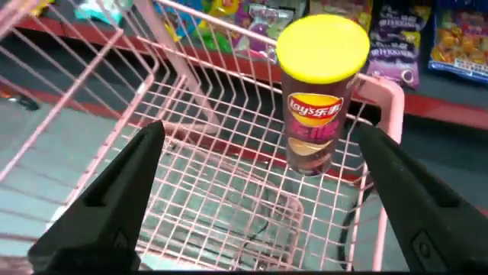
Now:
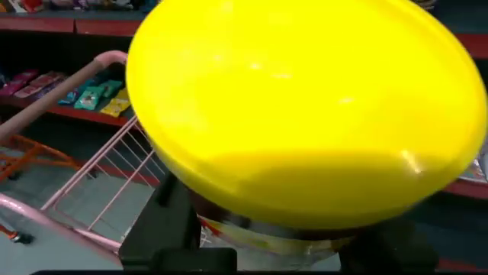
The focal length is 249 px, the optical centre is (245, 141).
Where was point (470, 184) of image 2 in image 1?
out of view
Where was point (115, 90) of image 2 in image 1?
out of view
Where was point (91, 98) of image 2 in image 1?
out of view
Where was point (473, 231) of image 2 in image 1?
out of view
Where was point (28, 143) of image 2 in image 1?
out of view
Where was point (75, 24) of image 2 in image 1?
out of view
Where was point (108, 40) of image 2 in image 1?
out of view
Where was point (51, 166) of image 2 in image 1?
out of view
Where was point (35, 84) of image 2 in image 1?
out of view
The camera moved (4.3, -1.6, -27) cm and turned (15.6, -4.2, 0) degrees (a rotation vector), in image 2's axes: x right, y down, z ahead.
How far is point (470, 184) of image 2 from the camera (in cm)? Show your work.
Same point in image 1: out of view, so can't triangulate
Estimated depth ≈ 70.0 cm
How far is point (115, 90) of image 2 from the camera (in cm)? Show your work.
Same point in image 1: out of view, so can't triangulate
Estimated depth ≈ 113.2 cm
